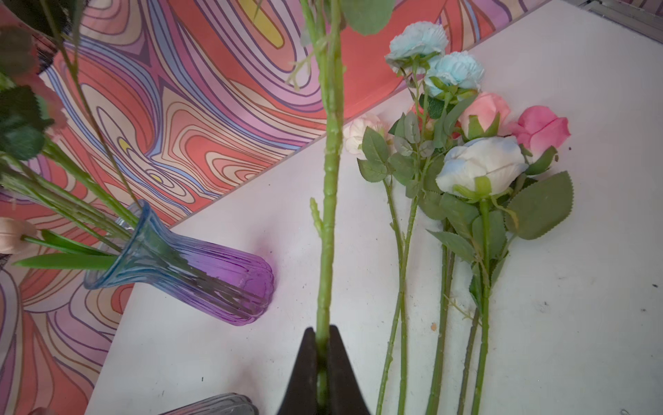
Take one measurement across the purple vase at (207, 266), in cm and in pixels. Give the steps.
Real span ≈ 20.5 cm
Opposite edges: (124, 246), (273, 283)
Apparent span = √((273 − 124)² + (283 − 246)²) = 154 px
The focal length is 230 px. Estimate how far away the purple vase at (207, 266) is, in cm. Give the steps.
Depth = focal length × real span ÷ apparent span = 230 × 20.5 ÷ 154 = 30.6 cm
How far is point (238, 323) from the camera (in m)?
0.36
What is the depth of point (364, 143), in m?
0.37
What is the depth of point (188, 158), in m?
0.60
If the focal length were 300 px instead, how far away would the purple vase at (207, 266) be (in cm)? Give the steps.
Depth = focal length × real span ÷ apparent span = 300 × 20.5 ÷ 154 = 39.9 cm
